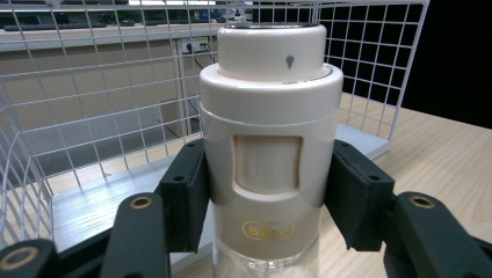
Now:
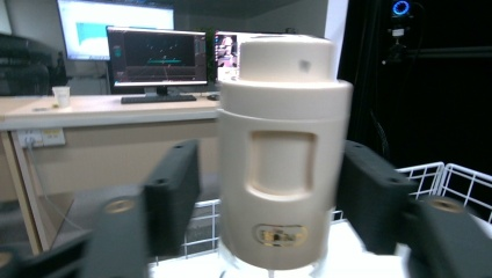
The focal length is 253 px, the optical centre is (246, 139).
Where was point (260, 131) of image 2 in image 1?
moved
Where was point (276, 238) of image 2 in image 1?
moved
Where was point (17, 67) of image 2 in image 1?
out of view
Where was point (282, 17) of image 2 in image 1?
out of view
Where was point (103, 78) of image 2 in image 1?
out of view
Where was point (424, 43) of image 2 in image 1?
out of view
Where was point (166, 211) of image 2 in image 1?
on the gripper
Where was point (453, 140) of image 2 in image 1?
[356, 33]
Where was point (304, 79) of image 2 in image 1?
moved
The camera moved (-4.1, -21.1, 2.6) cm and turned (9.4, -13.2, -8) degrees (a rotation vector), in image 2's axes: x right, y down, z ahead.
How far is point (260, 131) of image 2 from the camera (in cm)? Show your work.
Same point in image 1: it moved, so can't triangulate
Estimated depth ≈ 6.7 cm
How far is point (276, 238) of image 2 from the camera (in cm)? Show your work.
Same point in image 1: it moved, so can't triangulate
Estimated depth ≈ 7.2 cm
